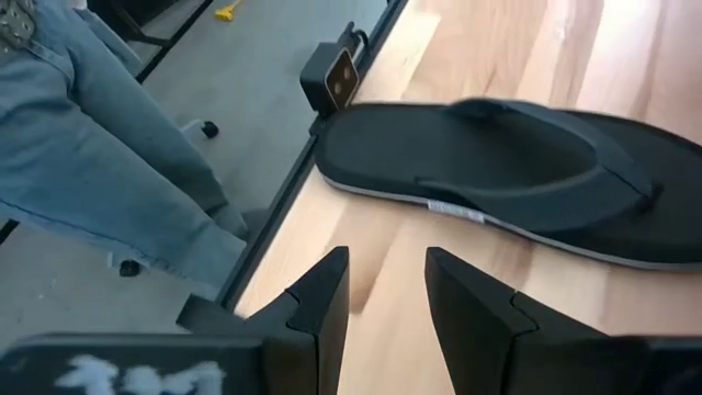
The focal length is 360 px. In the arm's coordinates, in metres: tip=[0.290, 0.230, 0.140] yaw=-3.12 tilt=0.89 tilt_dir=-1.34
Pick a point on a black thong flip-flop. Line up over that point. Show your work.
Black thong flip-flop: at (578, 179)
Going straight down, the gripper lands at: (424, 332)
Offset right in the image ≈ 0.096 m
Offset up in the image ≈ 0.068 m
Image right, in the arm's axes = (cos(yaw), sin(yaw)) = (cos(-3.12), sin(-3.12)) = (-1.000, -0.022)
Image up, in the arm's axes = (-sin(yaw), cos(yaw)) = (0.022, -1.000)
Move = offset right × image right + offset up × image up = 0.096 × (-1.000, -0.022) + 0.068 × (0.022, -1.000) = (-0.095, -0.070) m
Target = tip + move = (0.290, 0.230) + (-0.095, -0.070) = (0.195, 0.160) m
Length of the move = √((-0.095)² + (-0.070)²) = 0.118 m
Lined up before moving (within 0.02 m)? 0.118 ≥ 0.02, so no
